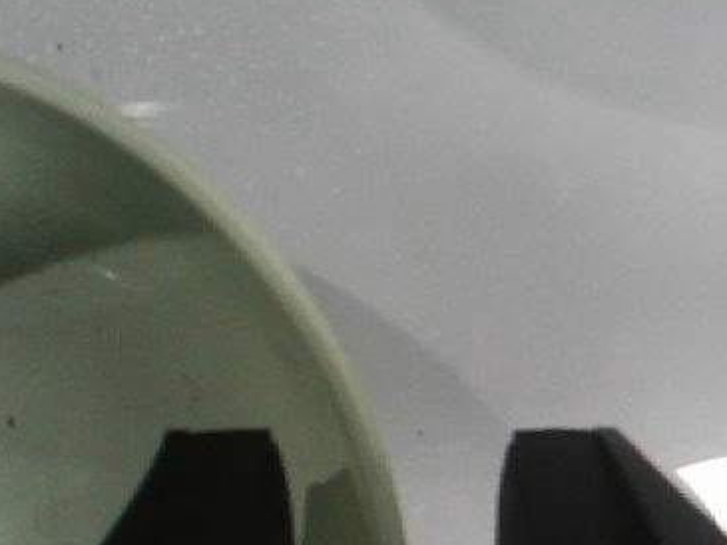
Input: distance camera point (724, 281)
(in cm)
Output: About 16.2 cm
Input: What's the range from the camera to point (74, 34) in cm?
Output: About 16.9 cm
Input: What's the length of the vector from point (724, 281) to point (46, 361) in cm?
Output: About 11.6 cm
